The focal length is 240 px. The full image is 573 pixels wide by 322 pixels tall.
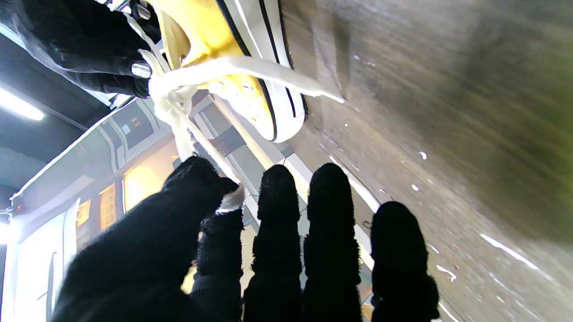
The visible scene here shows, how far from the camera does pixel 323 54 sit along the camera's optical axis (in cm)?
14.0

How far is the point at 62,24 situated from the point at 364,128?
24.4 centimetres

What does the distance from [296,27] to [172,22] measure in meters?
0.07

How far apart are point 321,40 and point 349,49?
0.079 ft

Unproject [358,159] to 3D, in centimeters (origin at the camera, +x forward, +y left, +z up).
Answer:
(21.0, -7.0, 1.2)

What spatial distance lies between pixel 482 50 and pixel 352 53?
61mm

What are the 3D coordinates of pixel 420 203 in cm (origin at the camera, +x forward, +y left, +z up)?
(15.7, -9.2, -1.9)

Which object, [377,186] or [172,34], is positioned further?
[377,186]

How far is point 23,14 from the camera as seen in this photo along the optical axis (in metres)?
0.18

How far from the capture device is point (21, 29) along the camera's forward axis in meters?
0.19

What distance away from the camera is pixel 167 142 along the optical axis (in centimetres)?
80.5

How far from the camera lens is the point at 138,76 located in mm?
242

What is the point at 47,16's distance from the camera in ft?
0.60

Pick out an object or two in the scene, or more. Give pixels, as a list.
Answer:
- knot [168,96]

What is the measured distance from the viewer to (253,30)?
0.14 metres

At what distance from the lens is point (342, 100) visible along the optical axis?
0.517ft
